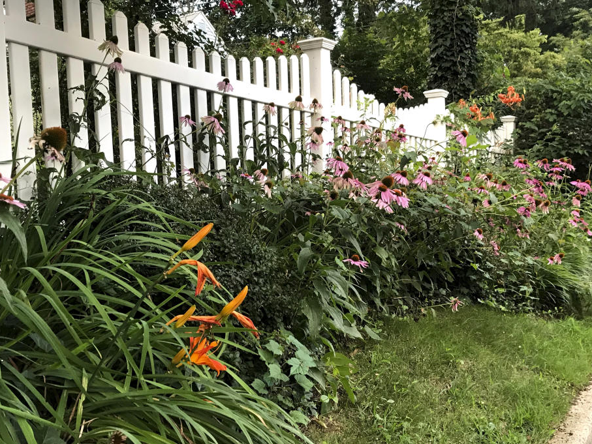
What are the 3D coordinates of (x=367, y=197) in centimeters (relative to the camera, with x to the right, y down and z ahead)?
(35, -12, 245)

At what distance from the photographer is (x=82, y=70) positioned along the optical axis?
7.59 ft

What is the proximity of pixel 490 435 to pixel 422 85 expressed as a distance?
12.5 meters

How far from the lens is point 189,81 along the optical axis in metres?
2.79

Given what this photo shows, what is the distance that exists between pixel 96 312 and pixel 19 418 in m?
0.54

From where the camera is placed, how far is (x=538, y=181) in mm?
3899

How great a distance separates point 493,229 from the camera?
3652 millimetres

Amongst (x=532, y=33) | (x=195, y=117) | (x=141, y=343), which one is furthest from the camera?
(x=532, y=33)

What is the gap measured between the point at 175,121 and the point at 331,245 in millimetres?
1180

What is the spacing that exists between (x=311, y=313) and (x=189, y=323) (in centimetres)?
50

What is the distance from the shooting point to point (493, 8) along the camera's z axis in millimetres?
18582

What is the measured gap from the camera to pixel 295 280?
6.82 ft

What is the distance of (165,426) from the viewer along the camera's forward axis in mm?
1369

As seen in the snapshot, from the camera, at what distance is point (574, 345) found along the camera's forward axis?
9.39 feet

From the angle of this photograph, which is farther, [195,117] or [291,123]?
[291,123]

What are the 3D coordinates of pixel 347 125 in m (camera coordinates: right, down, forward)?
(0.44, -0.83, 4.30)

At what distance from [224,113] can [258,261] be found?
1597 millimetres

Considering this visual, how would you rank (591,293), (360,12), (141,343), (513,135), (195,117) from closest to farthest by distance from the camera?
(141,343)
(195,117)
(591,293)
(513,135)
(360,12)

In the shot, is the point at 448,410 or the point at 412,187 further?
the point at 412,187

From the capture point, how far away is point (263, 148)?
2.80 metres

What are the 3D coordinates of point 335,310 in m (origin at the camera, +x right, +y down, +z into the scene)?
(0.16, 0.35, 2.01)

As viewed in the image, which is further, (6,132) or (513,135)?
(513,135)

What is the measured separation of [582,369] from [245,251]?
1926mm
